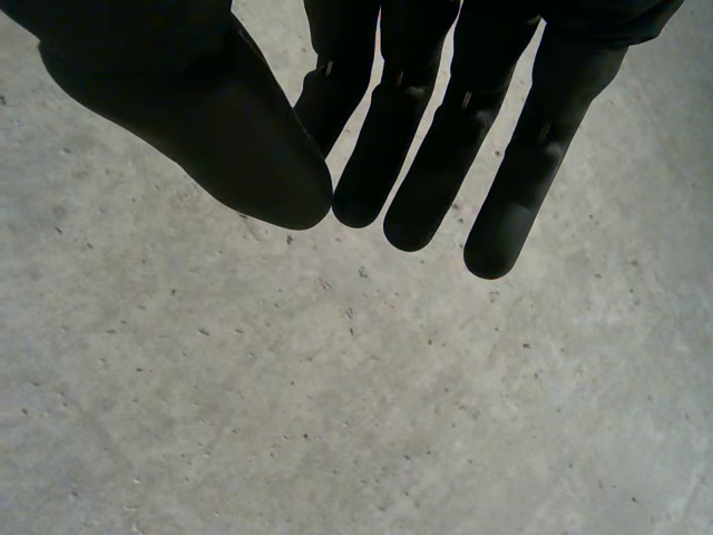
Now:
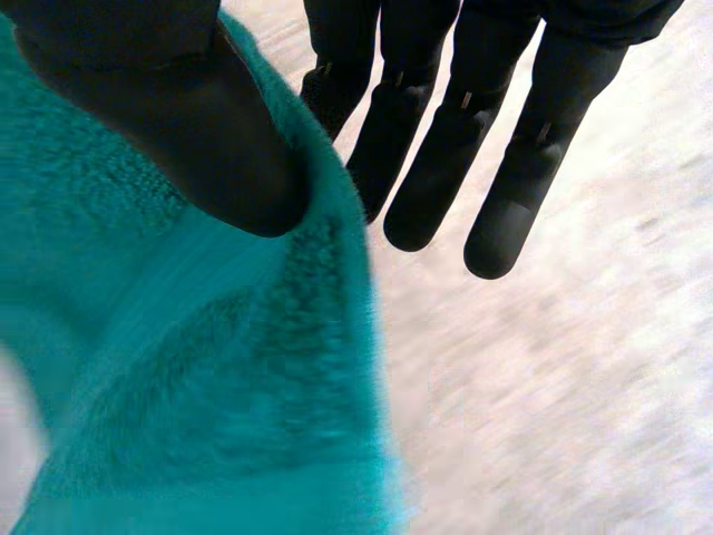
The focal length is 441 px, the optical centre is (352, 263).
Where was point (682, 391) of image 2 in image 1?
[471, 349]
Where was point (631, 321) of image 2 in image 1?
[435, 289]
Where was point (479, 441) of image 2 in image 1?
[289, 397]
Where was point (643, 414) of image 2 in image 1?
[438, 369]
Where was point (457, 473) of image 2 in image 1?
[266, 426]
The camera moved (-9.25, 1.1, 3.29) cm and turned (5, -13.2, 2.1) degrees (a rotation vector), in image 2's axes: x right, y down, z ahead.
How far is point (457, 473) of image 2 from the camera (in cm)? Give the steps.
In image 1: (266, 426)
Lens distortion: small
With the camera's turn undone = (266, 426) rotated by (-5, 13.2, -2.1) degrees = (374, 470)
Parallax in x = 374 - 457 = -83 px
Pixels from centre = 374 - 352 = 22 px
Depth = (focal length × move right - pixels from centre × move ahead) / parallax = (441 × (-9.25) - 22 × 3.29) / (-83) = (-4079.25 - 72.38) / (-83) = -4151.63 / (-83) = 50.0 cm
